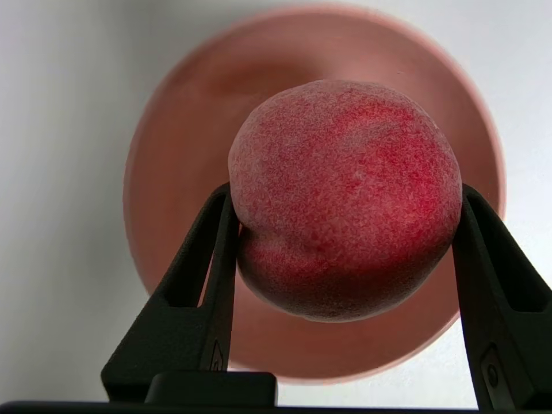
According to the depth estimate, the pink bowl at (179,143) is 7.2in from the camera.
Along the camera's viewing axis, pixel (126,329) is 8.9in out.
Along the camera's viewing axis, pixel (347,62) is 7.2in out.
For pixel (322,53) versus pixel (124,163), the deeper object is pixel (124,163).
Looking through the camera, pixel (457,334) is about 9.3in away.
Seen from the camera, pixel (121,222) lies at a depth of 8.6in.
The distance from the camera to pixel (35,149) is 8.4in.
